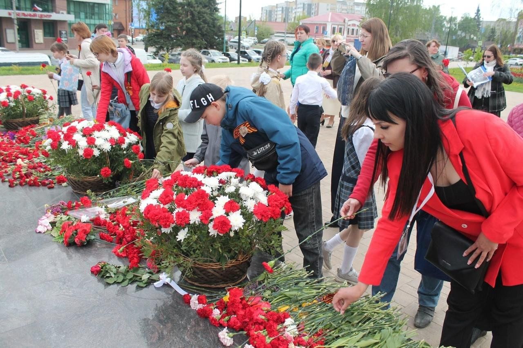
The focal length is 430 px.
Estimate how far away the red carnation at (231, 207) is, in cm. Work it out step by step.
Edges: (224, 209), (237, 203)
Actual span: about 7.2 cm
Span in the image = sqrt((237 - 224)^2 + (209 - 203)^2) = 14 px
Depth = focal length * actual span / span in the image = 430 * 7.2 / 14 = 221.1 cm
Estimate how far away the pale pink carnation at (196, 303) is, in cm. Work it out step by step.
Edges: (192, 295), (198, 308)
Actual span: about 7.2 cm
Span in the image = sqrt((198 - 192)^2 + (308 - 295)^2) = 14 px
Depth = focal length * actual span / span in the image = 430 * 7.2 / 14 = 221.1 cm
